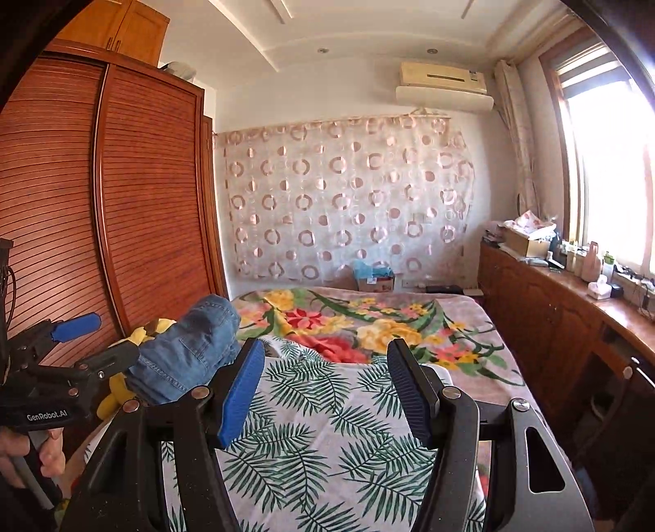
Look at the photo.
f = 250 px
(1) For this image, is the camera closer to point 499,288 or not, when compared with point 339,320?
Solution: No
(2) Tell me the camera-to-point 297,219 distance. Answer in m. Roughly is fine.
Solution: 2.2
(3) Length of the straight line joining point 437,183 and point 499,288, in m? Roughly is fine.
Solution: 0.9
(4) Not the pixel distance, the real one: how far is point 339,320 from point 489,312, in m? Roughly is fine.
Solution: 1.3
